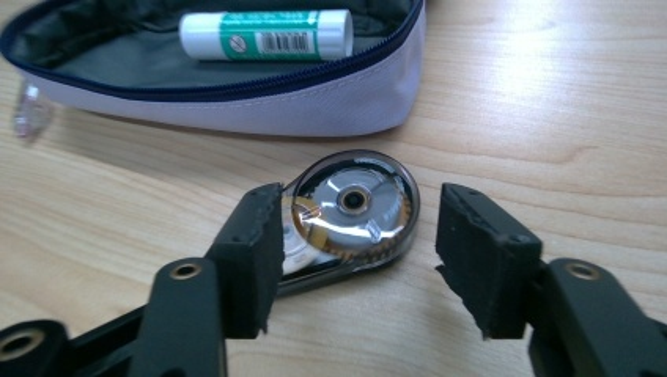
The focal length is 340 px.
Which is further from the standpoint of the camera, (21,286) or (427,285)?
(21,286)

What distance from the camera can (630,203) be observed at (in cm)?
12.5

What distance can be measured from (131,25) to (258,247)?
0.24 m

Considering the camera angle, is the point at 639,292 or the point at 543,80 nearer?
the point at 639,292

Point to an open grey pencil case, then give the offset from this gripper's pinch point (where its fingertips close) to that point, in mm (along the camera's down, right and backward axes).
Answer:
[260, 102], offset (-42, -37, -20)

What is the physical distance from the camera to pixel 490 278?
7.2cm

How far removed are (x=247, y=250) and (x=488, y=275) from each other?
51 mm

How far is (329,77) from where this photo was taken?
4.97 inches

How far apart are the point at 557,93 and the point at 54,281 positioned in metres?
0.24

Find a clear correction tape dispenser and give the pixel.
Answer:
(354, 209)

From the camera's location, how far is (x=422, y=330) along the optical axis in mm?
110

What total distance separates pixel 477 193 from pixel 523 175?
0.205ft

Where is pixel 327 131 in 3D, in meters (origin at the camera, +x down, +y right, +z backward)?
(-0.025, -0.002, -0.147)

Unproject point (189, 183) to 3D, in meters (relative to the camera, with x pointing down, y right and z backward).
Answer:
(-0.003, -0.068, -0.162)

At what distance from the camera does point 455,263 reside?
87mm

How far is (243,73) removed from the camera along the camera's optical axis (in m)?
0.20

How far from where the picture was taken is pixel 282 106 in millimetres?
134

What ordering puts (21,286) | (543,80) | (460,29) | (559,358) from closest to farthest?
(559,358)
(21,286)
(543,80)
(460,29)

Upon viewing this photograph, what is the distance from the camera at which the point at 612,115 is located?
150mm
